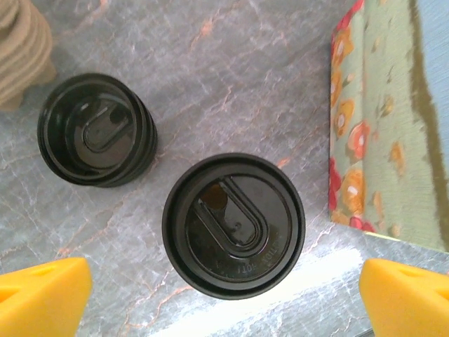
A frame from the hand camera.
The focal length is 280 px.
**Question:** If objects are stored in an array ordered by image column, with index 0 at the left, which gets the last index: the takeout coffee at (233,226) or the loose black lid at (97,130)?
A: the takeout coffee
B: the loose black lid
**Answer:** A

**Question:** To crop the loose black lid at (97,130) out of this picture while leaving the takeout coffee at (233,226) in, which edge, right or left, should the crop come from?
A: right
B: left
**Answer:** B

**Question:** Relative to the spare cardboard carrier at (21,49), is a leftward gripper move in the camera view a move away from or toward it?
A: away from
B: toward
**Answer:** B

**Question:** A puck slides from the spare cardboard carrier at (21,49) horizontally toward the left border of the image. Will it go over the image's central vertical line?
A: no
B: yes
**Answer:** A

**Question:** Which of the image's two halves, left or right, should you print if you want the part of the paper bag at (382,119) in the print?
A: right
B: left
**Answer:** A

